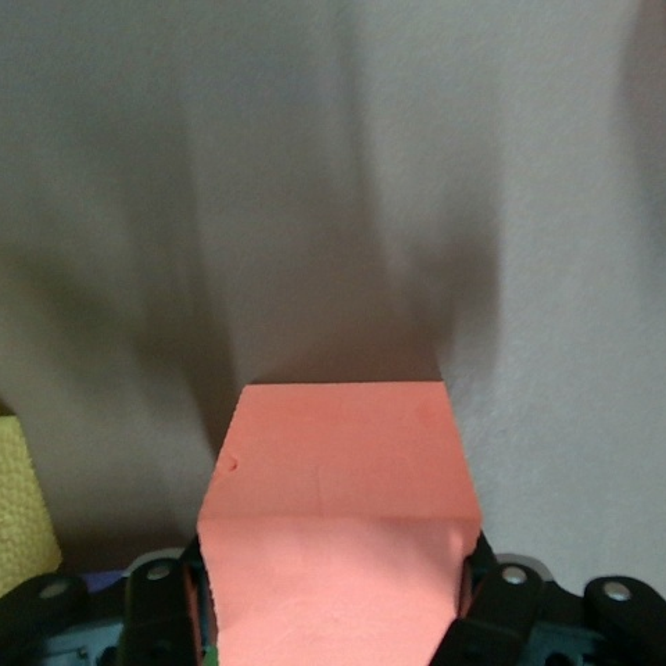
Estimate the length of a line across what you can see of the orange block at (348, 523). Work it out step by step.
Actual span ≈ 5.9 cm
Endpoints: (197, 523), (480, 523)
Span in the image = 480 - 197 = 283 px
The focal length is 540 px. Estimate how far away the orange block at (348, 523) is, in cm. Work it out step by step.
Distance = focal length × actual span / span in the image = 540 × 5.9 / 283 = 11.3 cm
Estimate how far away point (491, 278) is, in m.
0.155
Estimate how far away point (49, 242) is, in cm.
14.8
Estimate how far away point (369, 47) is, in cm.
13.2
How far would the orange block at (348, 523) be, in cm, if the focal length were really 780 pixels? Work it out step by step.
Distance = focal length × actual span / span in the image = 780 × 5.9 / 283 = 16.3 cm
